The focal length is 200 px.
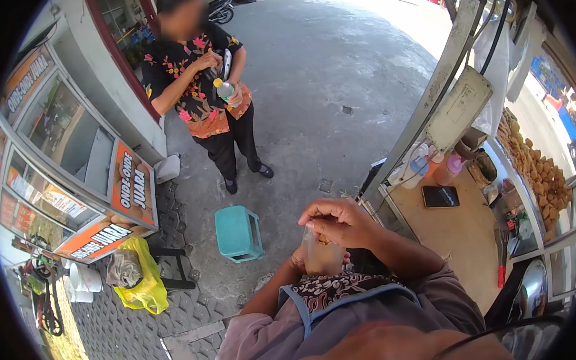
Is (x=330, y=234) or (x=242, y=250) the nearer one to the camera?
(x=330, y=234)

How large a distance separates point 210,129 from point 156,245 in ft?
4.469

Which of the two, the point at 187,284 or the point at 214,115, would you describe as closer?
the point at 214,115

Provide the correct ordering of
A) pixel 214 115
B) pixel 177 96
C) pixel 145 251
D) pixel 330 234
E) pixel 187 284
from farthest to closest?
pixel 187 284
pixel 145 251
pixel 214 115
pixel 177 96
pixel 330 234

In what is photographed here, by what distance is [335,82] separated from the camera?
2.354m

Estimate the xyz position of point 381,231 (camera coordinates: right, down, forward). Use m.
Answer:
(0.138, 0.077, 0.264)

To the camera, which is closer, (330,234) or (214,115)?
(330,234)

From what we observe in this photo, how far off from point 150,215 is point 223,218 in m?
0.689

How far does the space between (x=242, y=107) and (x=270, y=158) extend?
853mm

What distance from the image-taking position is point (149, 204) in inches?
50.82

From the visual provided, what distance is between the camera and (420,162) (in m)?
0.464

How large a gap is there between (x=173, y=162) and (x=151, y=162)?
0.789 ft

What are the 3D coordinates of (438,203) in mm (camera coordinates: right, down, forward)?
(1068, 166, 1110)

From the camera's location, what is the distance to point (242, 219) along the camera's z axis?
116.6 cm

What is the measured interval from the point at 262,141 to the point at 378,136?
1.126 metres

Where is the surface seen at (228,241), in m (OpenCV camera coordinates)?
(-0.364, 0.376, 1.135)

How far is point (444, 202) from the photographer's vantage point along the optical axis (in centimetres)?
105.8

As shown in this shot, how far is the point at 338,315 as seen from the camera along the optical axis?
0.689ft

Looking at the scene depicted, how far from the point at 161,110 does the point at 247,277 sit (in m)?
1.182

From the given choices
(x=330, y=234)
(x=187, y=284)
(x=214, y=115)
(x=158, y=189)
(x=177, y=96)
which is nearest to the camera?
(x=330, y=234)

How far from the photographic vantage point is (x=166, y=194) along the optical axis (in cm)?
170.1

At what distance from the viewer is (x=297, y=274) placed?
44.9cm

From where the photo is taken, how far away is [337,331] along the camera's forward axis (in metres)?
0.179
